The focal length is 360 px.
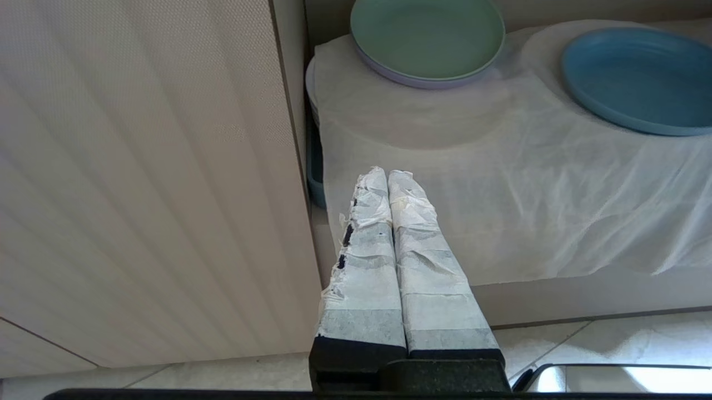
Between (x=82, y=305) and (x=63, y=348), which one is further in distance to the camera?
(x=63, y=348)

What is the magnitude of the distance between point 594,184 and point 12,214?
0.553 m

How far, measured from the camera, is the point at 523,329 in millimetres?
727

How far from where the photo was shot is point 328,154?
14.28 inches

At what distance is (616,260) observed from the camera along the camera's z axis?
462 mm

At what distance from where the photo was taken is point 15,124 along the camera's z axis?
23.8cm

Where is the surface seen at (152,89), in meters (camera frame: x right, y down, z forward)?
(-0.131, -0.072, 0.227)

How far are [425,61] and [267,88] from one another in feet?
0.939

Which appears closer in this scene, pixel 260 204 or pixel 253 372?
pixel 260 204

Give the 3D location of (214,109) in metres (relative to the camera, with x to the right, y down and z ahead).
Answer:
(-0.097, -0.063, 0.242)

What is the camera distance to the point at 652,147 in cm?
37.8

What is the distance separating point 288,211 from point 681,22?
0.665 m

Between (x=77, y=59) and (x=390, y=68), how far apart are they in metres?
0.310

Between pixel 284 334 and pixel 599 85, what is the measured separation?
552 mm

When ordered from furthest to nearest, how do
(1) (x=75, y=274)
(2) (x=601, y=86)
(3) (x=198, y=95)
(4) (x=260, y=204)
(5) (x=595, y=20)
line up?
(5) (x=595, y=20) → (2) (x=601, y=86) → (1) (x=75, y=274) → (4) (x=260, y=204) → (3) (x=198, y=95)

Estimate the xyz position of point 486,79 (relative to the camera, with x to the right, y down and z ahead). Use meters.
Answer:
(0.159, -0.155, 0.453)

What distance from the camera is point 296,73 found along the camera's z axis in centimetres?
32.6

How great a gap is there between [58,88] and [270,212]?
6.71 inches

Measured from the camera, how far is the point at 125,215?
0.316m

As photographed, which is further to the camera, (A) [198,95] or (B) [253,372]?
(B) [253,372]

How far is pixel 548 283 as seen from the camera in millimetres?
531

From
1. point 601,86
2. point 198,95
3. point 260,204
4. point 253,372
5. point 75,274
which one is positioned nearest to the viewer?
point 198,95

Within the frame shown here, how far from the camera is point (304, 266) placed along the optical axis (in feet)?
1.326
